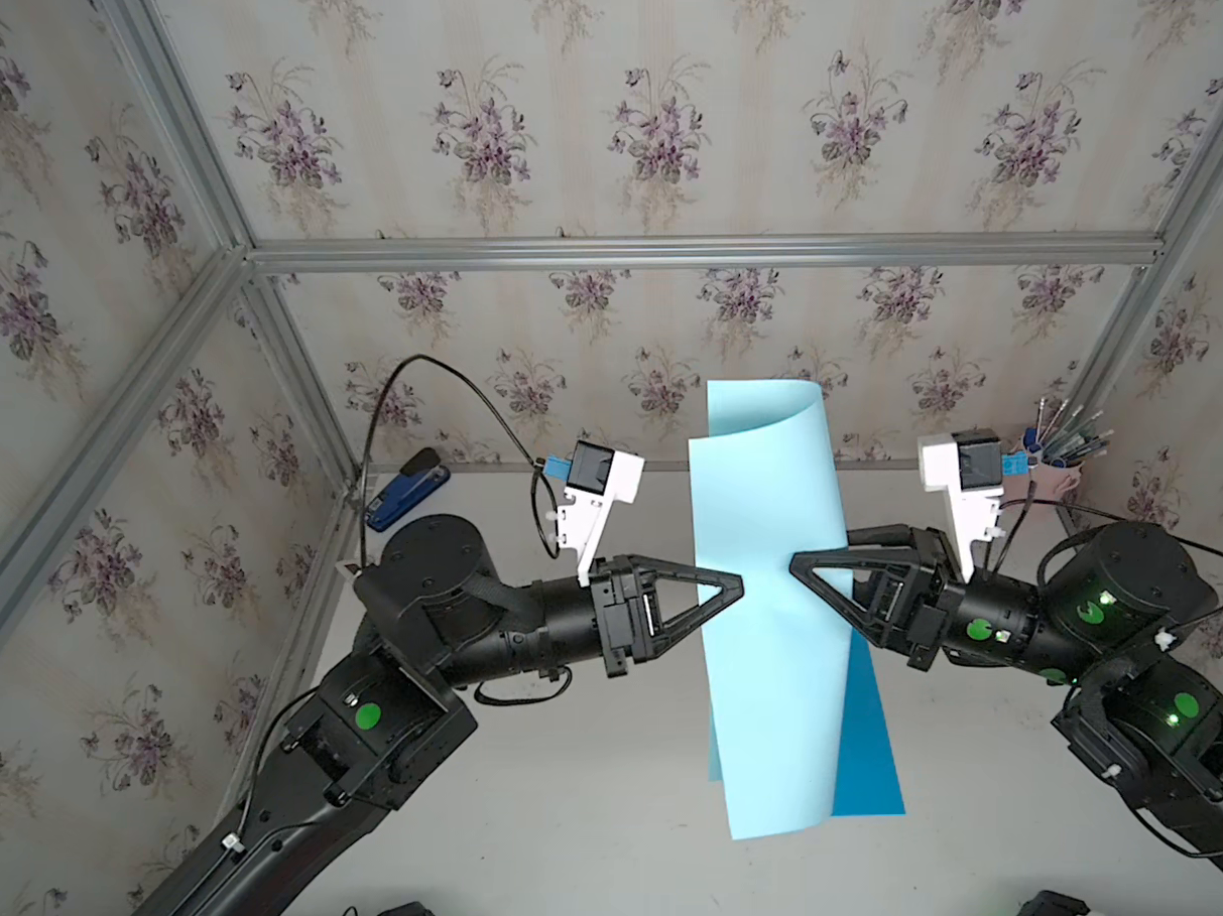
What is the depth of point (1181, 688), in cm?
44.9
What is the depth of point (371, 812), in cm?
42.6
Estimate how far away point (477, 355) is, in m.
1.113
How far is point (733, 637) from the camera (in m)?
0.503
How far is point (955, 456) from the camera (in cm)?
44.6
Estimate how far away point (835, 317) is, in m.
1.081
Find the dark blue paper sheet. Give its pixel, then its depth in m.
(867, 778), 0.894 m
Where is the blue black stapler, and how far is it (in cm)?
(423, 475), 116.9 cm
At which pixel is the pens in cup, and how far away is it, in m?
(1063, 438), 1.131 m
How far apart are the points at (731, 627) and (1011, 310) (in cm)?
82.5
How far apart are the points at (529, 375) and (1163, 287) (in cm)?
90.2
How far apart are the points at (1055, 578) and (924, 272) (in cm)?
71.1
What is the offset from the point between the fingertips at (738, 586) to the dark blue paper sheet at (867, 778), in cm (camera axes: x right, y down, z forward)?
18.7, 25.9, 39.1
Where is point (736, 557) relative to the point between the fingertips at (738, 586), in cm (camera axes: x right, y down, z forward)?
-0.1, -2.0, 0.0
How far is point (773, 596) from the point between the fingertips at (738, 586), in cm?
2.5
